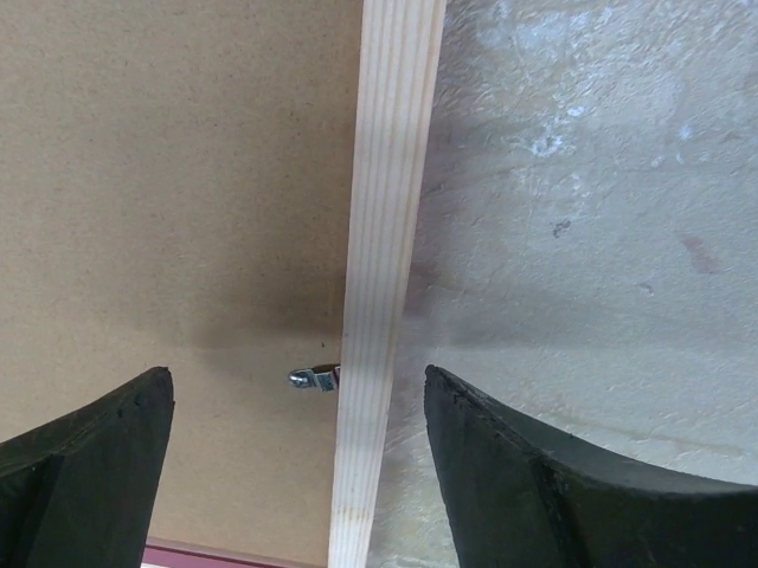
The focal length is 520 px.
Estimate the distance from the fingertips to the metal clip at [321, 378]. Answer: The fingertips are 2.1 centimetres from the metal clip at [321, 378].
